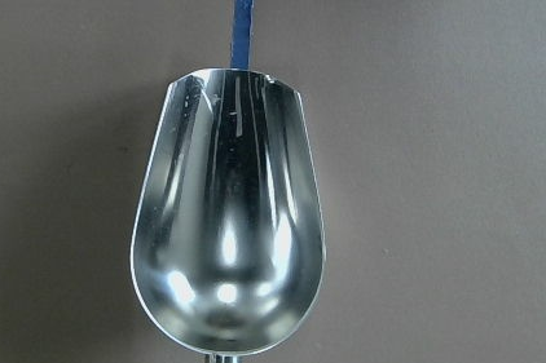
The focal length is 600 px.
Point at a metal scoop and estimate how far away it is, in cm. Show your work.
Position in the image: (228, 244)
Edges: (132, 247), (320, 278)
Size in the image = sqrt((320 - 132)^2 + (278 - 247)^2) = 191 px
Actual size ≈ 9.9 cm
Depth = focal length * actual size / size in the image = 600 * 9.9 / 191 = 31.1 cm
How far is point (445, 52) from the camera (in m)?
0.329
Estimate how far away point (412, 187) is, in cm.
33.3
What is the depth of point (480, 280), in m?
0.334
